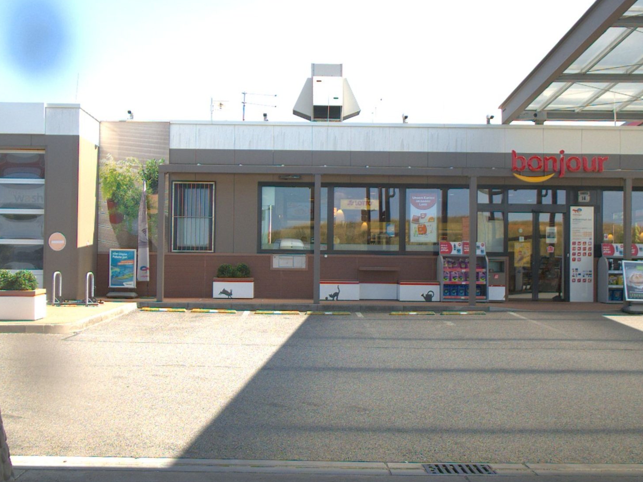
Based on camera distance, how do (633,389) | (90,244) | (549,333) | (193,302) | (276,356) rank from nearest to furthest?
(633,389) → (276,356) → (549,333) → (193,302) → (90,244)

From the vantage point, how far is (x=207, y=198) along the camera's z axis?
68.5ft

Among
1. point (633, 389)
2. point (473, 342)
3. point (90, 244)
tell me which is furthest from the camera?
point (90, 244)

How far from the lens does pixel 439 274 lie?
18155 millimetres

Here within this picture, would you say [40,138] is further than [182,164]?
No

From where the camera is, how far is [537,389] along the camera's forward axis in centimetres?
784

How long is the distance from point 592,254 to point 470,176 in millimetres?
4214

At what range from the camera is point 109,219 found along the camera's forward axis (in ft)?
59.2

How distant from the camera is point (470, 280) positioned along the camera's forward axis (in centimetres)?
1706

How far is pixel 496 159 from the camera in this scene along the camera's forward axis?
18.6 metres

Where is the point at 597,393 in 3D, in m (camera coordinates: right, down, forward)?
(2.95, 1.55, 7.69)

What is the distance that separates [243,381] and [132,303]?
8359 mm

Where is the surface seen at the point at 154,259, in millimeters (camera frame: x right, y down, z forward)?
(-4268, 458, 18030)

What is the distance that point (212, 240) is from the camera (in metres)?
18.0

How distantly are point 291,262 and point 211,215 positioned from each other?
7.65 feet

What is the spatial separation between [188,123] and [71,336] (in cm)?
826

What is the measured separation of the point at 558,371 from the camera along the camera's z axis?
9036 millimetres

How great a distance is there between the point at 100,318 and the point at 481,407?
8.14 m

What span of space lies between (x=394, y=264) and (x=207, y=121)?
235 inches

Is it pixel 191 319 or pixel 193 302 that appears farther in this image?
pixel 193 302

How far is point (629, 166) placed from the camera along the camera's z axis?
736 inches

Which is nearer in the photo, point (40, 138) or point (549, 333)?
point (549, 333)

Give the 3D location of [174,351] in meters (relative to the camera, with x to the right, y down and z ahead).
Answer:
(-2.09, 1.50, 10.00)
